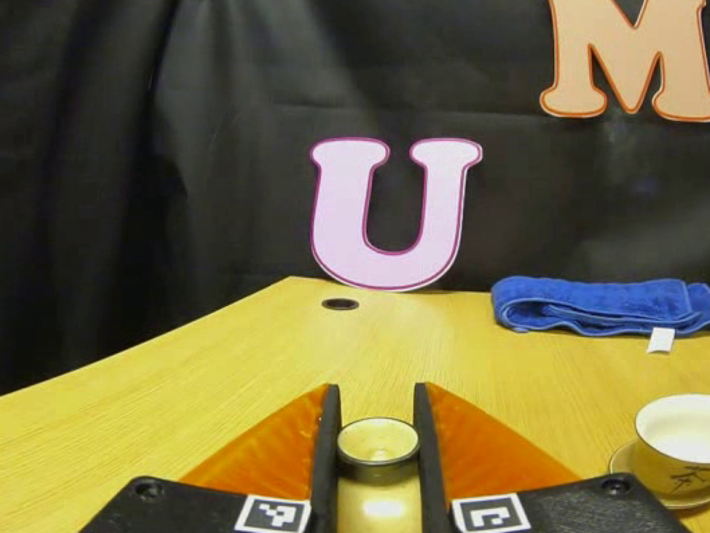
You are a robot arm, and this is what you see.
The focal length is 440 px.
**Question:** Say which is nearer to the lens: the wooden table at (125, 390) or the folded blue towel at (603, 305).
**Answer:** the wooden table

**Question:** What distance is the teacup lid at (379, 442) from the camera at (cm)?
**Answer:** 12.5 cm

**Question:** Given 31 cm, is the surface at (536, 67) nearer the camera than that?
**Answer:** no

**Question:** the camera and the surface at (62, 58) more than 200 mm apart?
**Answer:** yes

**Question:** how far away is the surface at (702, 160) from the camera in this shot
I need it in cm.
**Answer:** 51.0 cm

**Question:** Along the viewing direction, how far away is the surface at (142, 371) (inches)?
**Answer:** 13.0 in

